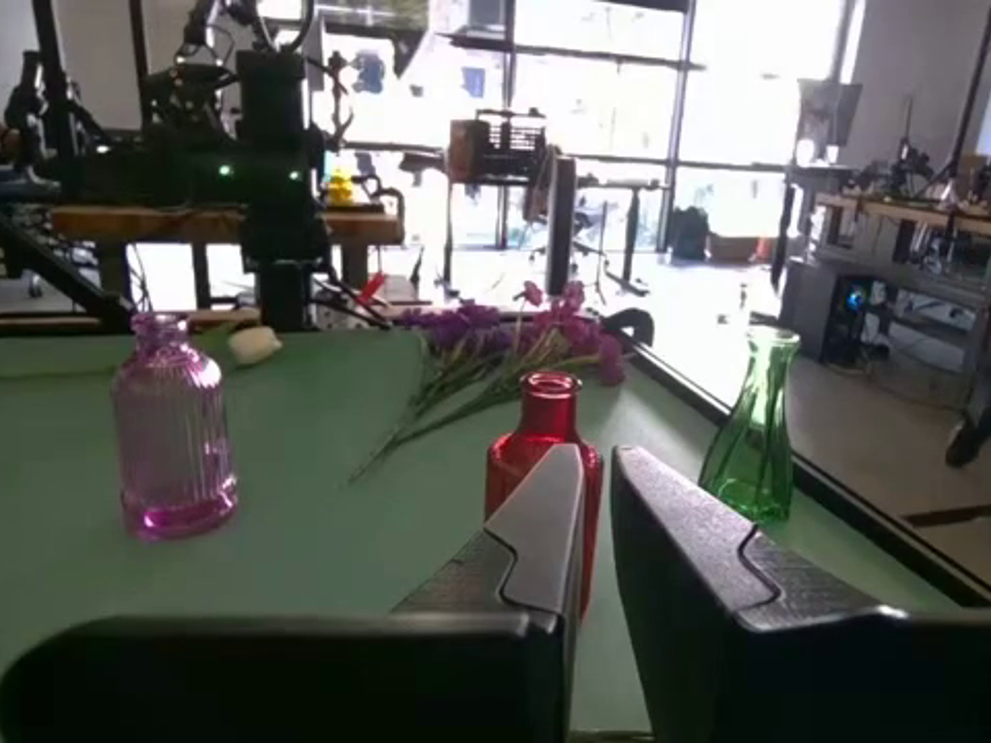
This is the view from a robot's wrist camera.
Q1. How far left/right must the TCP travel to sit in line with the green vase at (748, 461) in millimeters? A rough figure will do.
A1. 127 millimeters right.

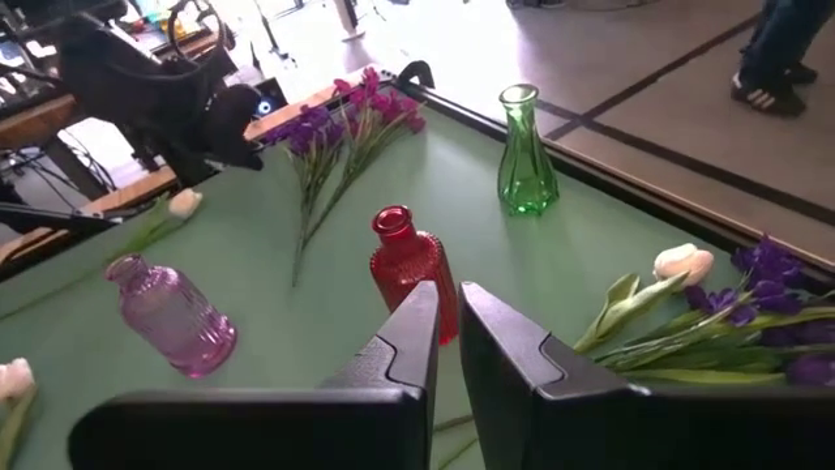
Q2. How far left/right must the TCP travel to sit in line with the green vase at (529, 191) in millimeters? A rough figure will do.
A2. 108 millimeters right.

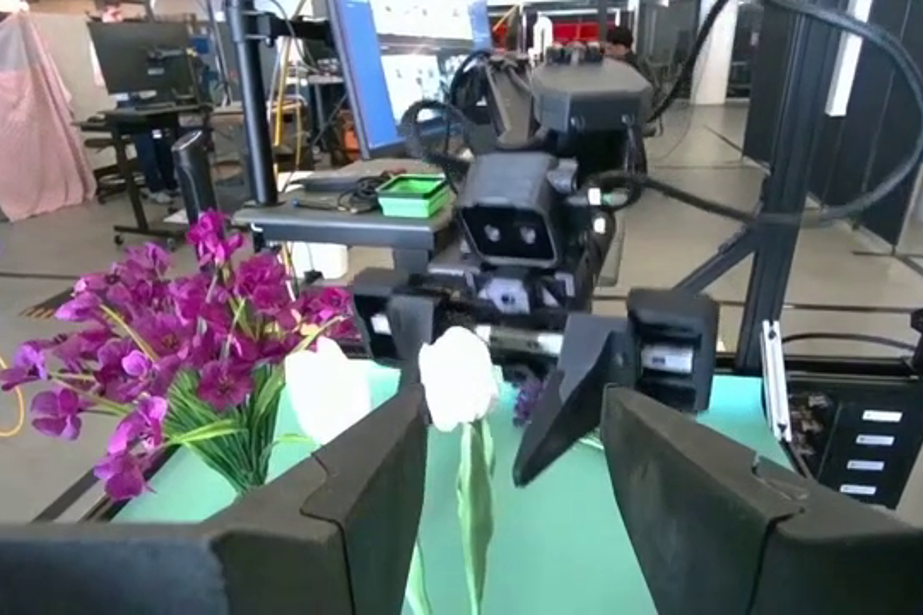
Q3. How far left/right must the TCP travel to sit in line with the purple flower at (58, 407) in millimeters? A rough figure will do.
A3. 239 millimeters left.

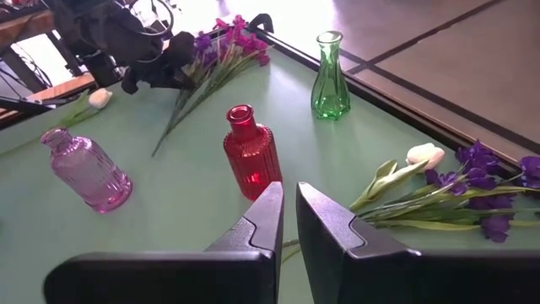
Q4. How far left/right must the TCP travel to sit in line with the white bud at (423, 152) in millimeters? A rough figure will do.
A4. 182 millimeters right.

